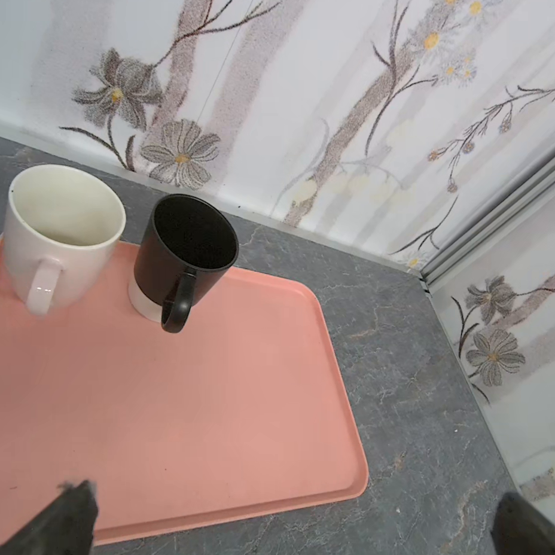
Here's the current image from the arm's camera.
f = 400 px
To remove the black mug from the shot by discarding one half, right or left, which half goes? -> Left.
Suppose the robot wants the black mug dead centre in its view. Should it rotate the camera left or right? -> Left.
